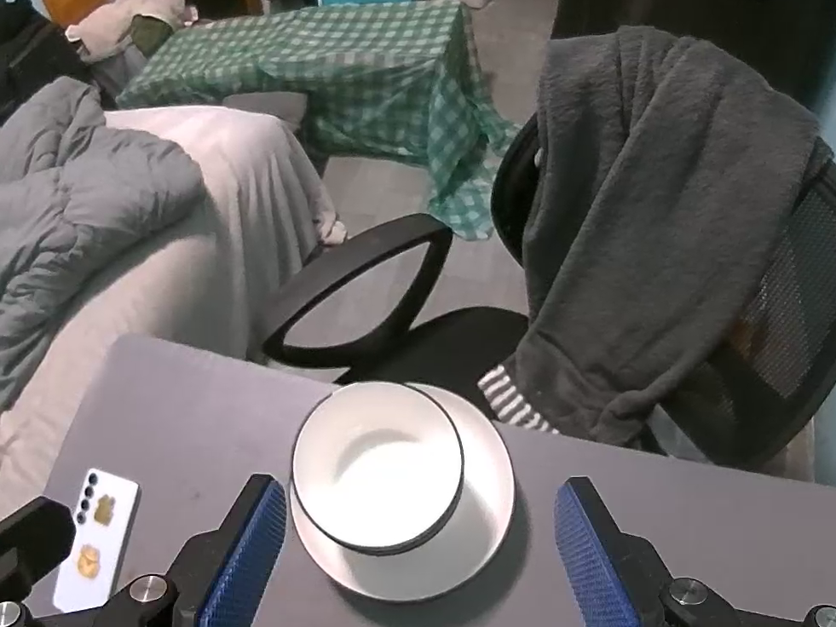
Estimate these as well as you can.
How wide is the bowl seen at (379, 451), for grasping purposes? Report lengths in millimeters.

Close to 105 mm.

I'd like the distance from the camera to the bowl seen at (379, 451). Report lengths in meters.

It's about 0.320 m away.

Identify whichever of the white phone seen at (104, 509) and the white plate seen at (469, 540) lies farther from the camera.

The white phone is more distant.

